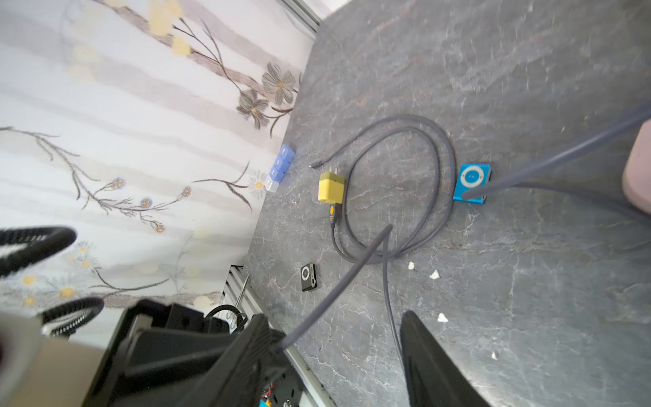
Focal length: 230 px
Edge to edge, the yellow charger at (331, 181) spans 0.04 m.
The yellow charger at (331, 181) appears at a camera distance of 0.39 m.
